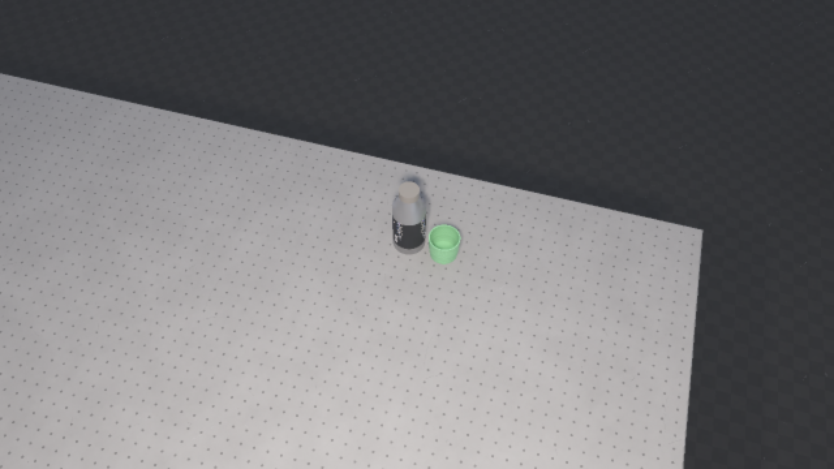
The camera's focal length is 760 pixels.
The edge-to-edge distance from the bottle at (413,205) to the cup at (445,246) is 0.8cm.
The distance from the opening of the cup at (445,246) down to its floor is 3.8cm.
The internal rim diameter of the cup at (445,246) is 4.4cm.
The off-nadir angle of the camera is 35 degrees.
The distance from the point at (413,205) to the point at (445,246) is 11.7cm.
